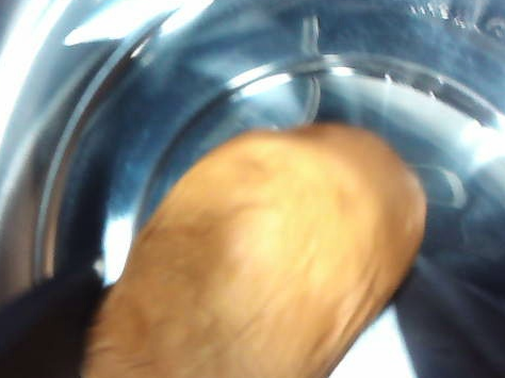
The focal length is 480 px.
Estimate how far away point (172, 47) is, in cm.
14.5
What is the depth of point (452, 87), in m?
0.133
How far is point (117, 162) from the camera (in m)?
0.156
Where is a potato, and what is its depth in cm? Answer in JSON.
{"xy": [257, 262], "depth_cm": 8.7}
